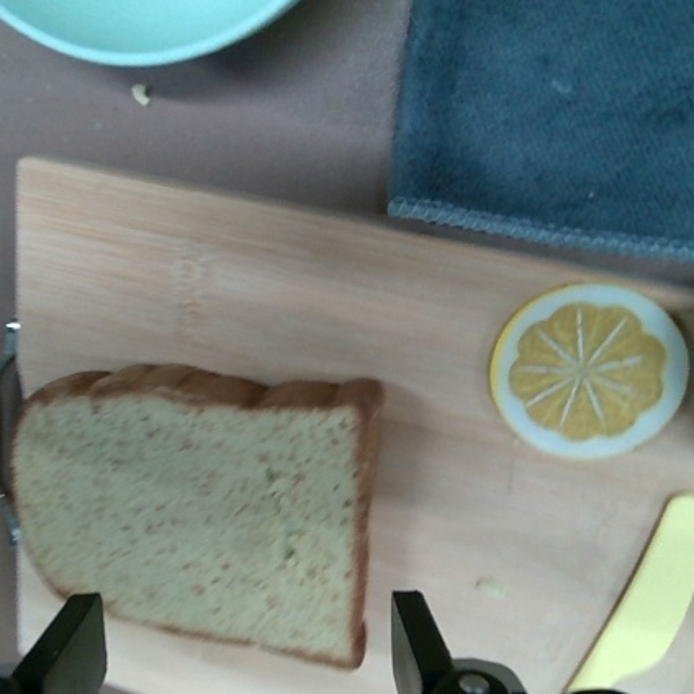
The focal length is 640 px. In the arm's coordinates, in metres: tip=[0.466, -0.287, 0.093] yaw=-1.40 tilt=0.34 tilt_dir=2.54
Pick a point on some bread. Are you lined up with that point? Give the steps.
Bread: at (185, 493)
Spot straight below the gripper: (301, 489)
Offset right in the image ≈ -0.044 m
Offset up in the image ≈ -0.008 m
Image right, in the arm's axes = (cos(yaw), sin(yaw)) = (cos(-1.40), sin(-1.40)) = (0.170, -0.985)
Image up, in the arm's axes = (-sin(yaw), cos(yaw)) = (0.985, 0.170)
Move = offset right × image right + offset up × image up = -0.044 × (0.170, -0.985) + (-0.008) × (0.985, 0.170) = (-0.015, 0.042) m
New position = tip + move = (0.466, -0.287) + (-0.015, 0.042) = (0.451, -0.245) m
Length of the move = √((-0.015)² + 0.042²) = 0.045 m
Lined up (within 0.02 m)? 0.045 ≥ 0.02, so no
